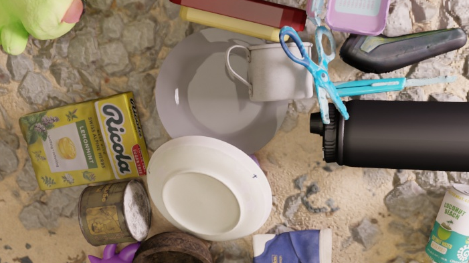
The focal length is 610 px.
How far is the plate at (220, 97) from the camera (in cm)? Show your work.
Edges: (155, 102), (289, 102)
Physical span ≈ 18.0 cm
Apparent span = 289 − 155 = 134 px
Depth = focal length × physical span ÷ apparent span = 610 × 18.0 ÷ 134 = 81.9 cm
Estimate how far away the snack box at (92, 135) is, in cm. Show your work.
Edges: (30, 156), (143, 131)
Physical span ≈ 16.8 cm
Apparent span = √((143 − 30)² + (156 − 131)²) = 116 px
Depth = focal length × physical span ÷ apparent span = 610 × 16.8 ÷ 116 = 88.3 cm
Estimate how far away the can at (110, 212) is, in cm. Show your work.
Edges: (78, 212), (151, 212)
Physical span ≈ 10.6 cm
Apparent span = 151 − 78 = 73 px
Depth = focal length × physical span ÷ apparent span = 610 × 10.6 ÷ 73 = 88.6 cm
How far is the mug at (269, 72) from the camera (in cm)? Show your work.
Edges: (228, 72), (310, 72)
Physical span ≈ 10.2 cm
Apparent span = 310 − 228 = 82 px
Depth = focal length × physical span ÷ apparent span = 610 × 10.2 ÷ 82 = 75.9 cm
